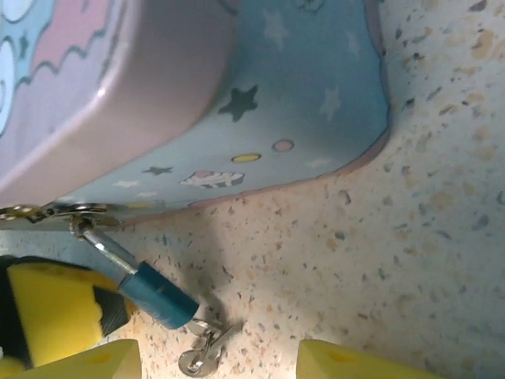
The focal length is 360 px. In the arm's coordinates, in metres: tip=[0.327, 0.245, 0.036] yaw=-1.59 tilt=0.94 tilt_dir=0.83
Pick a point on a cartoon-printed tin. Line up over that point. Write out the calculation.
Cartoon-printed tin: pixel (285, 101)
Where the gripper would land: (281, 340)
Offset right in the image ≈ 0.035 m
Offset up in the image ≈ 0.052 m
Image right, in the arm's axes = (cos(yaw), sin(yaw)) = (cos(-1.59), sin(-1.59)) = (-0.019, -1.000)
Image up, in the arm's axes = (-sin(yaw), cos(yaw)) = (1.000, -0.019)
Move = offset right × image right + offset up × image up = 0.035 × (-0.019, -1.000) + 0.052 × (1.000, -0.019) = (0.051, -0.036) m
Target = tip + move = (0.327, 0.245) + (0.051, -0.036) = (0.378, 0.209) m
Distance to move = √(0.051² + (-0.036)²) = 0.062 m
Lined up before the move (within 0.02 m)? 0.062 ≥ 0.02, so no
